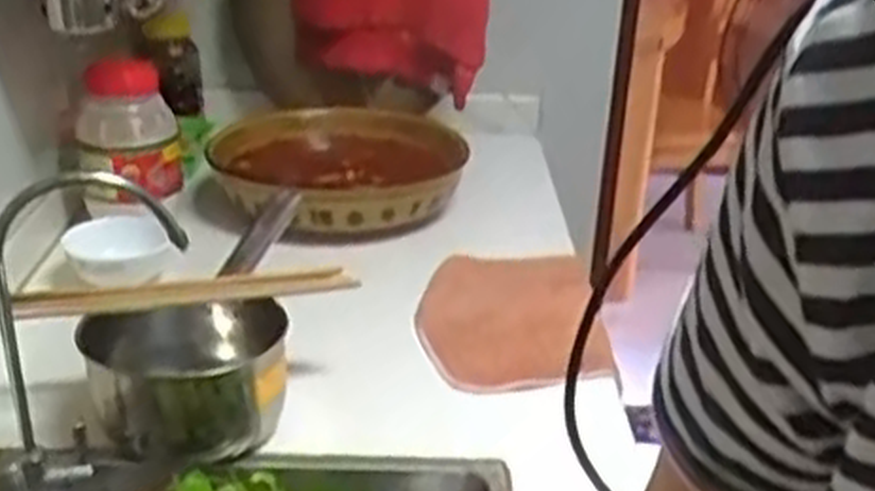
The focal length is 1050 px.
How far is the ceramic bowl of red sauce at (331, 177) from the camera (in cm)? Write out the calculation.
Endpoints: (206, 160), (469, 160)
True size ≈ 32.3 cm
Apparent size = 469 - 206 = 263 px
Depth = focal length × true size / apparent size = 1050 × 32.3 / 263 = 129.0 cm
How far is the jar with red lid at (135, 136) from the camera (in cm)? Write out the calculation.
Endpoints: (129, 56), (129, 212)
True size ≈ 17.3 cm
Apparent size = 212 - 56 = 156 px
Depth = focal length × true size / apparent size = 1050 × 17.3 / 156 = 116.4 cm
